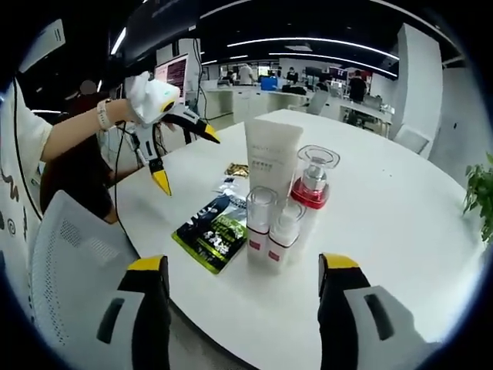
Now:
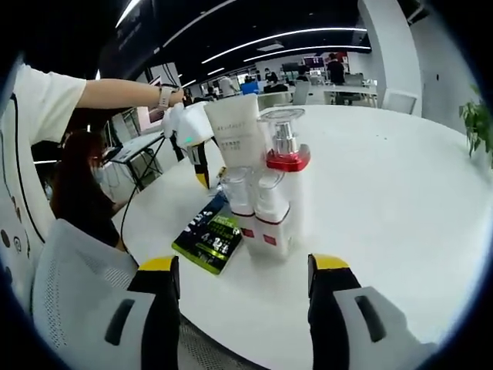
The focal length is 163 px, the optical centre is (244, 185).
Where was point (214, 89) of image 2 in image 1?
[233, 73]
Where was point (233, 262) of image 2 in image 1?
[233, 265]
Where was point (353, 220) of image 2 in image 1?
[344, 249]
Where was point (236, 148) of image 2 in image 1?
[266, 170]
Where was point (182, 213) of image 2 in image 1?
[185, 203]
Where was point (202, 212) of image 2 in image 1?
[207, 207]
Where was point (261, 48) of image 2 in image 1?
[290, 46]
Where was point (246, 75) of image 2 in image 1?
[267, 69]
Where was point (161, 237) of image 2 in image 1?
[161, 223]
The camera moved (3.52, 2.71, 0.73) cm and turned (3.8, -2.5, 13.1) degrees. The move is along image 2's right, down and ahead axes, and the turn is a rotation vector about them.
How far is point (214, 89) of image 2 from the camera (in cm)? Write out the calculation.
Match in image 1: (233, 73)
Lens distortion: too large to triangulate
Depth: about 448.2 cm
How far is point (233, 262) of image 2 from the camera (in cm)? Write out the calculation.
Match in image 1: (233, 265)
Lens distortion: too large to triangulate
Depth: about 20.5 cm
